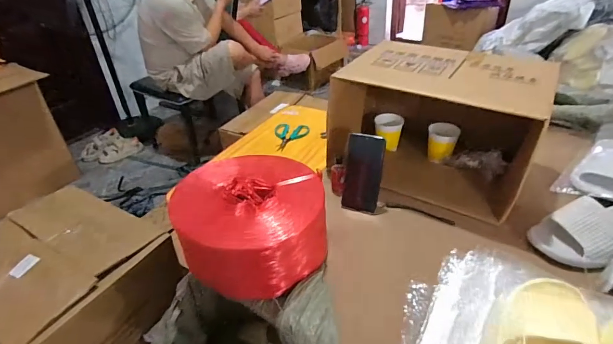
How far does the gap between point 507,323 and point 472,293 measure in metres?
0.059

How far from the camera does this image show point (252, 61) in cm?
225.7

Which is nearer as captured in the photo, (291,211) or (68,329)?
(291,211)

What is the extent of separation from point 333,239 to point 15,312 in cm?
80.1

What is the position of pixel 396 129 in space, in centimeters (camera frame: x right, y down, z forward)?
(23.4, -11.0, 96.3)

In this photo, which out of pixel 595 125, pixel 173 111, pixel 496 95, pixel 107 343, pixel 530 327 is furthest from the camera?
pixel 173 111

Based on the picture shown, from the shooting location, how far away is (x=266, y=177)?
730 mm

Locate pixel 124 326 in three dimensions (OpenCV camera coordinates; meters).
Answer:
(-0.467, 0.396, 0.953)

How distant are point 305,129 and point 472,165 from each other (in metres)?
0.511

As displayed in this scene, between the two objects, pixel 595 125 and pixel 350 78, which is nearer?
pixel 350 78

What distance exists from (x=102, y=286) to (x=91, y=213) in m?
0.258

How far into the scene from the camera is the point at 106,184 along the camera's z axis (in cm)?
216.2

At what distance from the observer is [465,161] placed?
2.807 feet

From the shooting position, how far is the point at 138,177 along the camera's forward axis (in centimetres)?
234.8

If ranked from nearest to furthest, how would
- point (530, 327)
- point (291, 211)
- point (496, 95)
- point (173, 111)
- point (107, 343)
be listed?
point (530, 327), point (291, 211), point (496, 95), point (107, 343), point (173, 111)

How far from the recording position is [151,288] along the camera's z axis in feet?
3.296

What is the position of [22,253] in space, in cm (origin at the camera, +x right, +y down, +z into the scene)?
(-71.6, 20.6, 93.9)

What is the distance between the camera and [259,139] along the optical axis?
112.0 cm

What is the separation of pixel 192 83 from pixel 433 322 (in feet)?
5.896

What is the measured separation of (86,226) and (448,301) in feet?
3.100

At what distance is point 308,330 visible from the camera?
1.861 ft

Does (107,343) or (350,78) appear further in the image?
(107,343)

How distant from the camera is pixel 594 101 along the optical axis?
1248 millimetres
